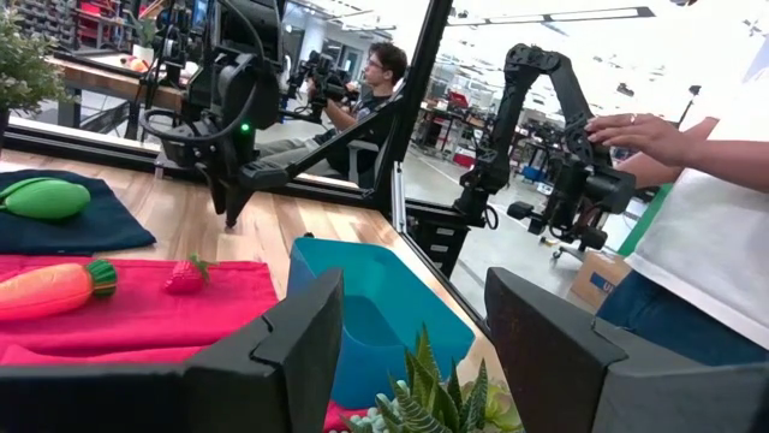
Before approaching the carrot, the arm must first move 0.274 metres left and 0.099 metres down.
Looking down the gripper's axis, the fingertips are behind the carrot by 0.169 metres.
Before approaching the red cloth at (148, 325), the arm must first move 0.213 metres left and 0.140 metres down.
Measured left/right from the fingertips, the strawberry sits 0.210 metres left.
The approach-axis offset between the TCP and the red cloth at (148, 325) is 0.181 metres.
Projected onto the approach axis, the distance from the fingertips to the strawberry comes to 0.247 metres.
